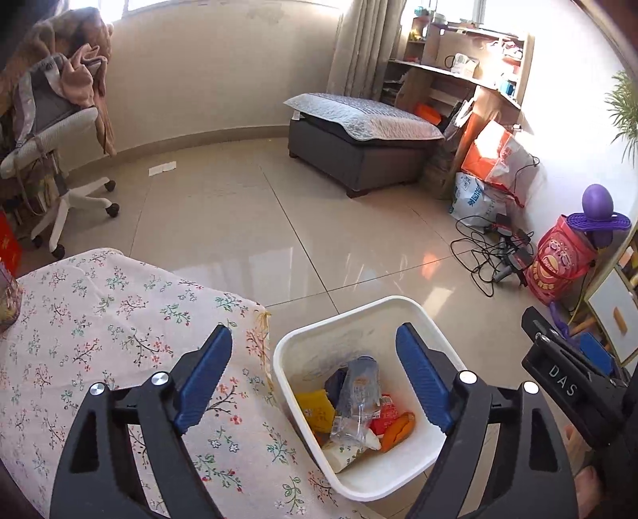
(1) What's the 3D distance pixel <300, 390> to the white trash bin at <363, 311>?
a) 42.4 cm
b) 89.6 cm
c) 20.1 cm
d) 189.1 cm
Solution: c
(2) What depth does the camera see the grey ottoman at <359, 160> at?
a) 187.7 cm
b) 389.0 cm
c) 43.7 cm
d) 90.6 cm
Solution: d
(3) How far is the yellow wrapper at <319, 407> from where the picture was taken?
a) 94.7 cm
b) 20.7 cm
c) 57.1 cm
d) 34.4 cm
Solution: d
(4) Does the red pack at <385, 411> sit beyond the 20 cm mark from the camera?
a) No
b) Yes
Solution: b
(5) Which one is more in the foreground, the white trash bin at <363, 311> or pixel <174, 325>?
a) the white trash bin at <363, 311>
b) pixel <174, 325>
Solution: b
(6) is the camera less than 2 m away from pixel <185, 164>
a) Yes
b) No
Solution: a
